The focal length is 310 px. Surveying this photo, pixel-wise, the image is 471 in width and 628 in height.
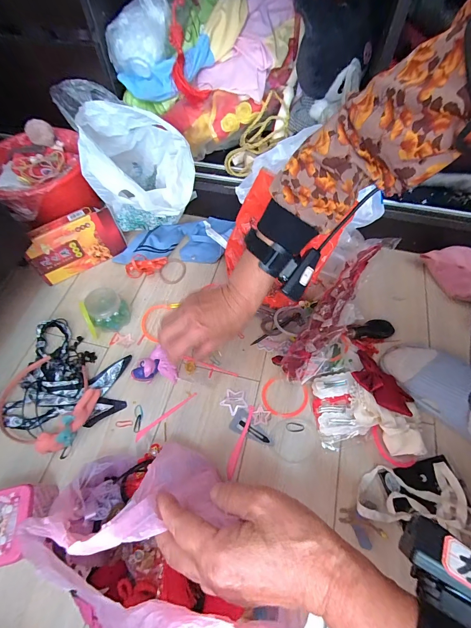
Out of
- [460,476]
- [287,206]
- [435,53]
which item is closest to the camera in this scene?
[435,53]

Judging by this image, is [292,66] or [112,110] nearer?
[112,110]

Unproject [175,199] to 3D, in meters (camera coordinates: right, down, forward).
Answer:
(-0.091, -0.175, 0.475)

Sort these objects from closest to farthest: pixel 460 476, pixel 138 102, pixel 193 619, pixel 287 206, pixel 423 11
1. pixel 193 619
2. pixel 287 206
3. pixel 460 476
4. pixel 423 11
5. pixel 138 102

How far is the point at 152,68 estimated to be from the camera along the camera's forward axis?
572 millimetres

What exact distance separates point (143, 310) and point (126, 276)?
0.097 meters

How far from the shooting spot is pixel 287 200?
337 millimetres

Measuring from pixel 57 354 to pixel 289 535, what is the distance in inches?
17.80

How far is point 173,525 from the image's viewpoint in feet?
0.763

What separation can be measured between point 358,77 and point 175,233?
0.423m

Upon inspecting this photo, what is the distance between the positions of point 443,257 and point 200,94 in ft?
1.734

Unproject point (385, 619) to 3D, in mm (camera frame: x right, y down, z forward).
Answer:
(83, 169, 171)

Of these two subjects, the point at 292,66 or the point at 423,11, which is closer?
the point at 423,11

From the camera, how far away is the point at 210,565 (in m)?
0.202

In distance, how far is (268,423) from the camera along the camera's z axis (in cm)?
45.4

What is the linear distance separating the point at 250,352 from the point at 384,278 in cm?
29.8

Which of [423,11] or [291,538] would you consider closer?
[291,538]

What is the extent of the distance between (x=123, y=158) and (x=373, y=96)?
42.6cm

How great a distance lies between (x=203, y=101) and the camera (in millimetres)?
553

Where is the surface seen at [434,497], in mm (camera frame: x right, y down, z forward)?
(253, 232, 394)

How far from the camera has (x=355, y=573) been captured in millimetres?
189

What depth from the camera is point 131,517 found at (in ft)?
0.780

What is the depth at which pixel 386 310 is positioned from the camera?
0.552m
